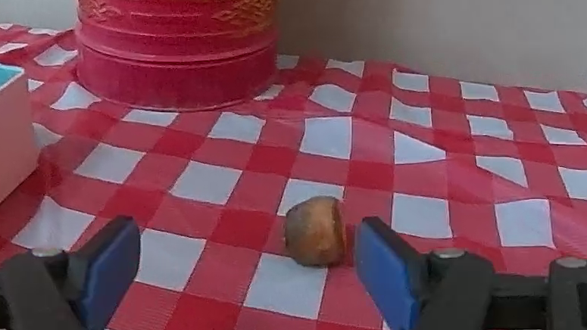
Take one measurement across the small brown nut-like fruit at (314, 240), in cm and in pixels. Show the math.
Real size ≈ 2.9 cm
Endpoints: (311, 197), (317, 266)
Apparent size = √((317 - 311)² + (266 - 197)²) = 69 px
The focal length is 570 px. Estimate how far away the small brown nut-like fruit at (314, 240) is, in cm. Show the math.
Distance from the camera = focal length × real size / apparent size = 570 × 2.9 / 69 = 24.0 cm
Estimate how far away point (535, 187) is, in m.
0.292
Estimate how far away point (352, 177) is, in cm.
30.1
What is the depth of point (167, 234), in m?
0.251
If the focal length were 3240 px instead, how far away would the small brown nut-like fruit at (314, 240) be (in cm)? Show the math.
Distance from the camera = focal length × real size / apparent size = 3240 × 2.9 / 69 = 136.2 cm
